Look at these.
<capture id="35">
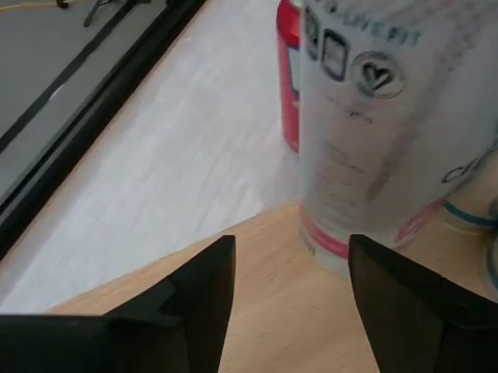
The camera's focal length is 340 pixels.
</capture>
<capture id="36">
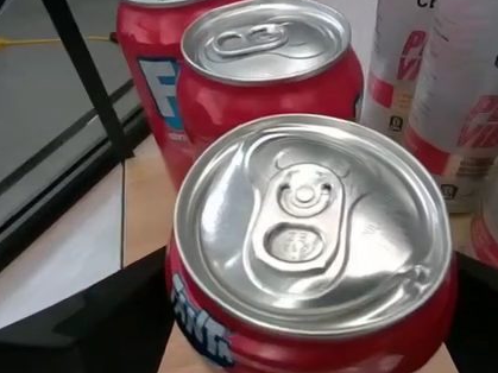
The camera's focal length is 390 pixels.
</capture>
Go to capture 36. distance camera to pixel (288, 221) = 75 mm.
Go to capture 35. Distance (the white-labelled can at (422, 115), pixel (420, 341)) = 48 mm.
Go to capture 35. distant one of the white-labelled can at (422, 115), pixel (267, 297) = Pixel (267, 297).
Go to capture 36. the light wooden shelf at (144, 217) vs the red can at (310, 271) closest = The red can.
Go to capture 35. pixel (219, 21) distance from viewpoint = 372 mm.
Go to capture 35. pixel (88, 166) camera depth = 286 mm.
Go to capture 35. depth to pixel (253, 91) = 308 mm.
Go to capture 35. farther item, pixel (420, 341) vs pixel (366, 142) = Pixel (366, 142).
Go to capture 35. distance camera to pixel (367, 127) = 83 mm.
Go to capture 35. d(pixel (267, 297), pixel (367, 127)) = 110 mm.
